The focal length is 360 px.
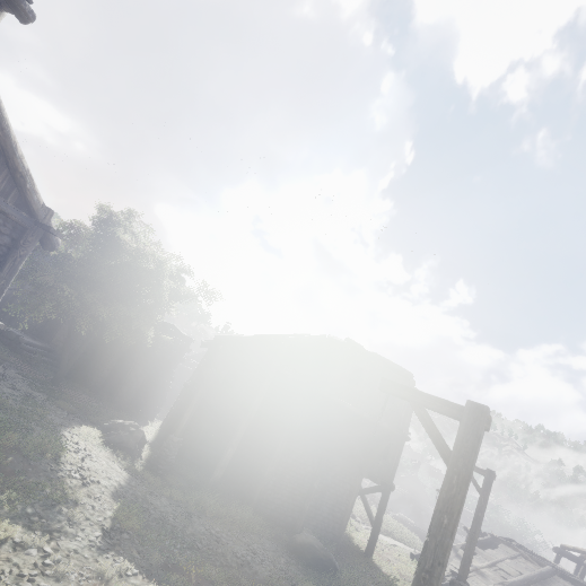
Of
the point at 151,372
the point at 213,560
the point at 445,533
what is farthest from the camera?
the point at 151,372

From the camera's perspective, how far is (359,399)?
18.3m

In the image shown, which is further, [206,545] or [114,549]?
[206,545]

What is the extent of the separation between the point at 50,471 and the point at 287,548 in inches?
390

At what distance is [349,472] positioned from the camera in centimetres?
1970

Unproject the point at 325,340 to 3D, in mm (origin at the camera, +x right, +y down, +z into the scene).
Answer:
(1927, 2704, 20628)

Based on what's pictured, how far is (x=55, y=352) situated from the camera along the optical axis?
2762 centimetres

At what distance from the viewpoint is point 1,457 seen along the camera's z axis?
10947mm

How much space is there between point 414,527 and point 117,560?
151 feet

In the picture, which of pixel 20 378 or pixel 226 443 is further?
pixel 226 443

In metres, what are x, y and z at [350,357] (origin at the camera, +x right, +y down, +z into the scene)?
(3.01, 3.30, 18.48)

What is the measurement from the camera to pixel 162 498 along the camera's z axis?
14.4 metres

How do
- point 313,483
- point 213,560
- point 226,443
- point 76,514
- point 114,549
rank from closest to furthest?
point 114,549 → point 76,514 → point 213,560 → point 313,483 → point 226,443

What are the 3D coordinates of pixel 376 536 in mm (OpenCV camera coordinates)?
(4652, 13426, 19746)

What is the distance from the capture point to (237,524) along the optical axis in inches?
608

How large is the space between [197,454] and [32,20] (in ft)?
68.0

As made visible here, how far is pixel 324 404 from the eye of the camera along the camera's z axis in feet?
65.5

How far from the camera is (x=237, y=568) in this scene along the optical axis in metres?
12.3

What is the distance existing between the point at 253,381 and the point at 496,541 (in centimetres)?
2043

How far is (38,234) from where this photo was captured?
10796mm

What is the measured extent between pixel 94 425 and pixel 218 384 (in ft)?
20.6

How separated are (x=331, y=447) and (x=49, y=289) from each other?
16930mm

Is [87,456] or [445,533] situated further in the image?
[87,456]
